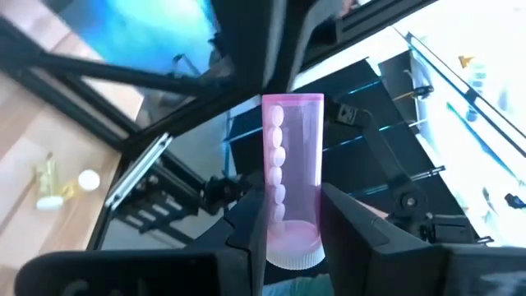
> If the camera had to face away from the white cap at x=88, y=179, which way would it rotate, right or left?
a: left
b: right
b
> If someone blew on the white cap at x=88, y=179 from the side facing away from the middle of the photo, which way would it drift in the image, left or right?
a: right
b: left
a
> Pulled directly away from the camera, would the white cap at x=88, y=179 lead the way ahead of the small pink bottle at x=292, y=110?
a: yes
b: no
a
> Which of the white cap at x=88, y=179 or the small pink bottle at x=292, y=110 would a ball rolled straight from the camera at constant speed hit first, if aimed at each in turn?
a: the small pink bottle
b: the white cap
a
